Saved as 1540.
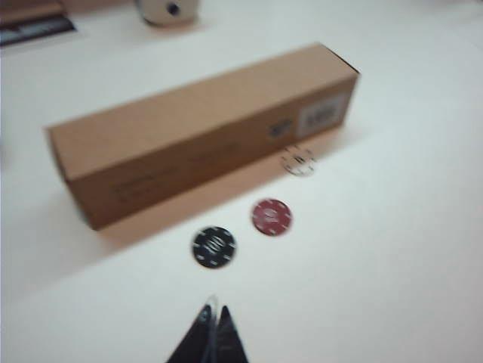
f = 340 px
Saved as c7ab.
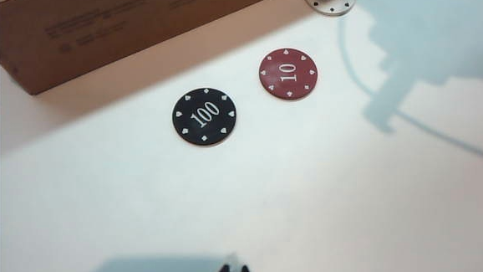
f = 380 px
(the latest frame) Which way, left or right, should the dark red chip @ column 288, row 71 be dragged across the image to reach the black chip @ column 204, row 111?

left

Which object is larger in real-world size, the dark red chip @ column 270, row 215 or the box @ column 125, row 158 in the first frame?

box

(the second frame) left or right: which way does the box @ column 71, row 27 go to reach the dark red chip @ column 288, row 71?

right

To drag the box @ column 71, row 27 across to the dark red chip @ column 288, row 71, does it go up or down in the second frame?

down

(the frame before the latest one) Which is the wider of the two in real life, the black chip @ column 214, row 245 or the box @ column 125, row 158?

box

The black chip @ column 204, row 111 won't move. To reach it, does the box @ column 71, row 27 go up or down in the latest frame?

down

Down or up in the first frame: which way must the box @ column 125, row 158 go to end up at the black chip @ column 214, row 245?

down

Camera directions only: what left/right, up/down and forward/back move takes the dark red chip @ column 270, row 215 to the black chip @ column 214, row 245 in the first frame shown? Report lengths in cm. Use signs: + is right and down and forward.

-5.1, 2.4, -2.1

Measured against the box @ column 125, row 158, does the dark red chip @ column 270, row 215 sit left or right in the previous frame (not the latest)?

right

